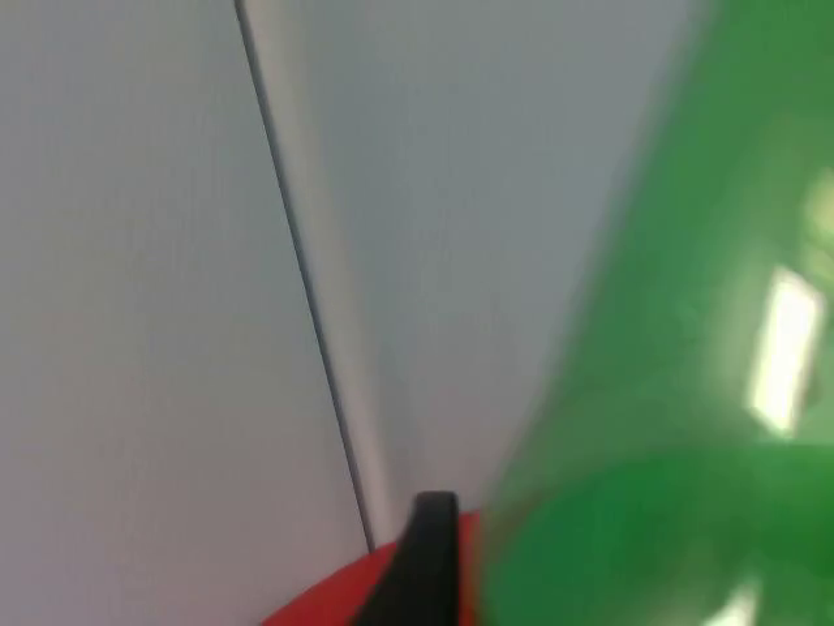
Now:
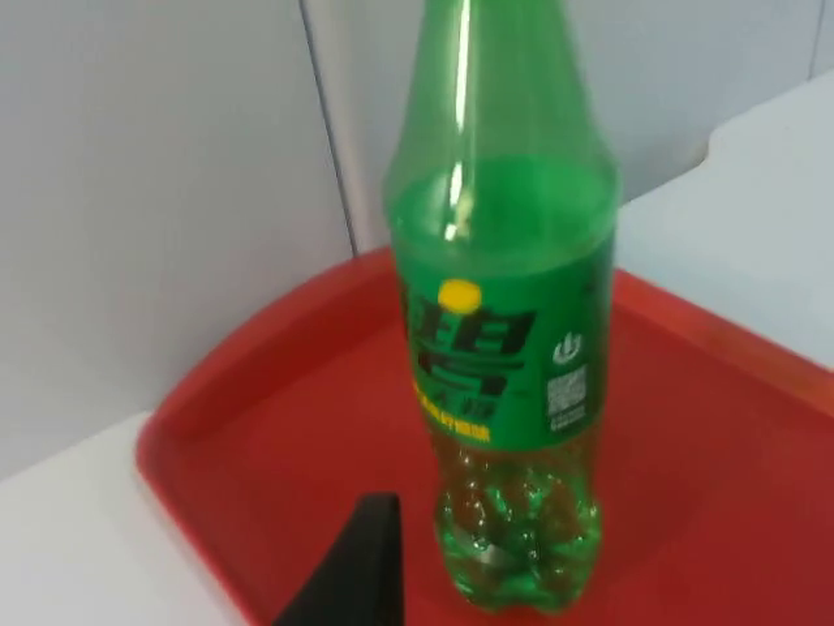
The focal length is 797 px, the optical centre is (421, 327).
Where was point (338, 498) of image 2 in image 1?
out of view
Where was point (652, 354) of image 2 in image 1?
out of view
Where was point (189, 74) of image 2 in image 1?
[95, 310]
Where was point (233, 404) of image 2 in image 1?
out of view
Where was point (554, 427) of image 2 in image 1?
out of view
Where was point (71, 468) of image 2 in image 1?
out of view
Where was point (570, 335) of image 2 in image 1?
out of view
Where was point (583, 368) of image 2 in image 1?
out of view
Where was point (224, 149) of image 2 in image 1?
[155, 421]
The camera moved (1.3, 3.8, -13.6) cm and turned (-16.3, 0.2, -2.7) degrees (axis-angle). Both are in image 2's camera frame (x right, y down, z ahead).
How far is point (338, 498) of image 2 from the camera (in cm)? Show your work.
In image 1: out of view, so can't triangulate
Depth ≈ 34.9 cm
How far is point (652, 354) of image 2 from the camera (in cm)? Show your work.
In image 1: out of view, so can't triangulate
Depth ≈ 39.3 cm
